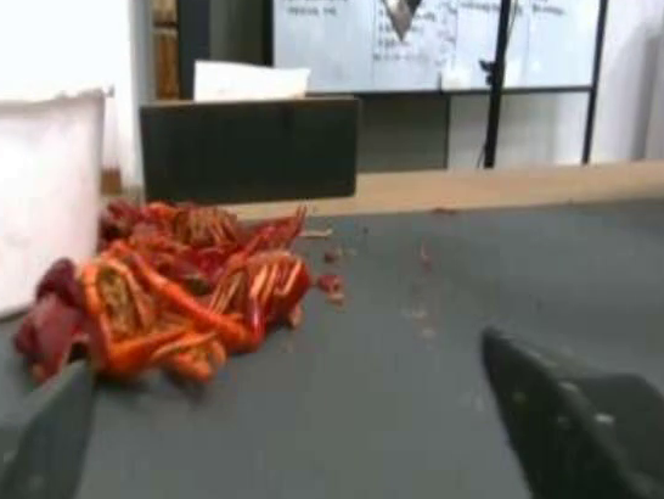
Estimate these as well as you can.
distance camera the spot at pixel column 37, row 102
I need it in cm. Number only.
28.4

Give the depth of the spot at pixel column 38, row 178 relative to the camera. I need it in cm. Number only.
29.5

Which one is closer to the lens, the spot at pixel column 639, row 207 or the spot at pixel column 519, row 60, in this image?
spot at pixel column 639, row 207

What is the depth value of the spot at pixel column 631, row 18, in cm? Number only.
308.3

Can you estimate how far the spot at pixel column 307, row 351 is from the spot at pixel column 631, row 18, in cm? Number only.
323.4

